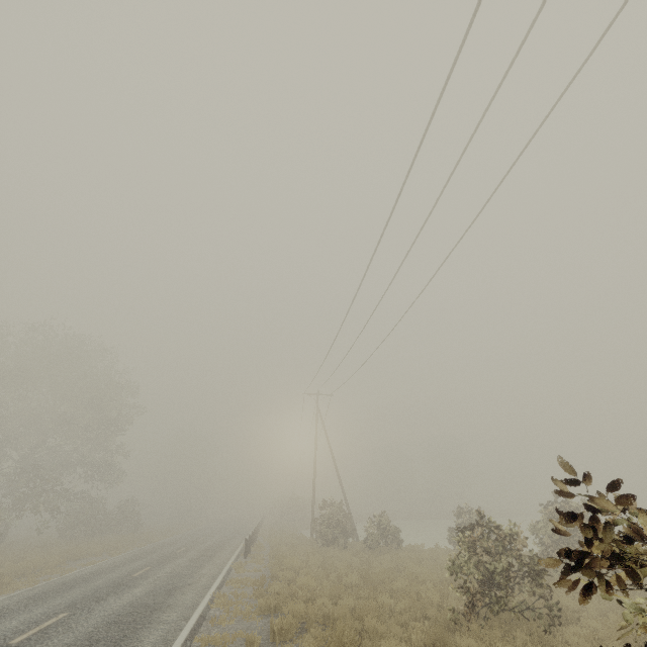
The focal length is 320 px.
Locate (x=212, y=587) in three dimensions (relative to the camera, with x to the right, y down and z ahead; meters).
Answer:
(-4.11, 9.81, 12.00)

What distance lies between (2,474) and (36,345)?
40.1 ft

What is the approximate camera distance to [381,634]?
24.6 feet

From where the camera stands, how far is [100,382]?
100ft

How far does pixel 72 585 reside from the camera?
12.4 metres

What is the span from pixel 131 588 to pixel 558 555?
14.8 meters

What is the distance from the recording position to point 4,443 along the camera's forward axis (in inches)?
1149

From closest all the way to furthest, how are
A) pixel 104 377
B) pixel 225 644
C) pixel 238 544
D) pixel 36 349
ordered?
pixel 225 644
pixel 238 544
pixel 36 349
pixel 104 377

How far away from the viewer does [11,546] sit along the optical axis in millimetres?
24562

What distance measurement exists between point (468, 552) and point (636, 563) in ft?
26.5

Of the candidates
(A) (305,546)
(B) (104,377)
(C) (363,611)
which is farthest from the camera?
(B) (104,377)

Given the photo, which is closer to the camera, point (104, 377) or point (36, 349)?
point (36, 349)

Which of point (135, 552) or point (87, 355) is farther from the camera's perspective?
point (87, 355)

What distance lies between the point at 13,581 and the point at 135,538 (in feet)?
57.7

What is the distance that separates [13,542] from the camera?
2655 centimetres

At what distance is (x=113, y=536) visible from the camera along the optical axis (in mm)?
30094

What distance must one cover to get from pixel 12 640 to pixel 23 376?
2768cm

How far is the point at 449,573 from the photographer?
8.08 meters

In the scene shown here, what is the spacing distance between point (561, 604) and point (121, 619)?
11.9m

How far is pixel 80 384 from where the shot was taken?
30656 millimetres

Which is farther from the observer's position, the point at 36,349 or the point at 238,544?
the point at 36,349
